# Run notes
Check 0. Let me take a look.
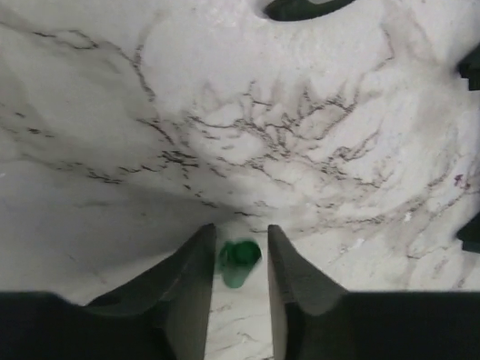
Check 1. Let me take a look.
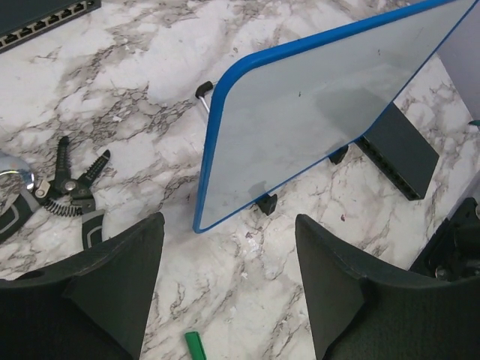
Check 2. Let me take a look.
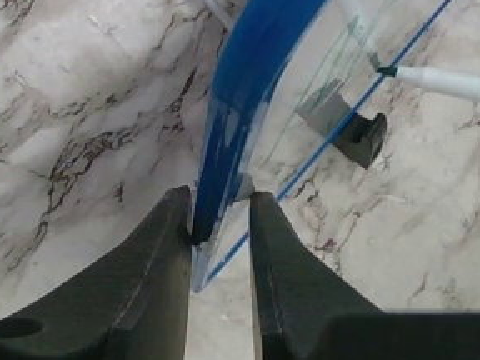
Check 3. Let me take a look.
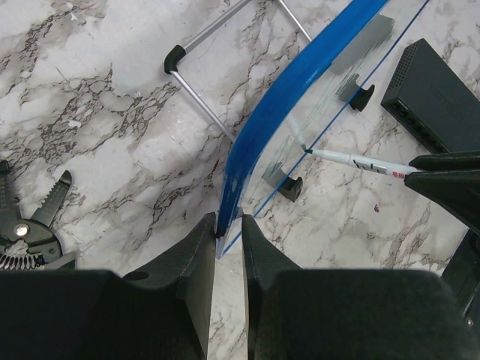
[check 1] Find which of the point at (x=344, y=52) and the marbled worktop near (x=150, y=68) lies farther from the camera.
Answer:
marbled worktop near (x=150, y=68)
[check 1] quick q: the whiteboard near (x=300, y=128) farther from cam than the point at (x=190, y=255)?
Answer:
No
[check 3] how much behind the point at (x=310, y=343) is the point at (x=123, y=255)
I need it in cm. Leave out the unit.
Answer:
20
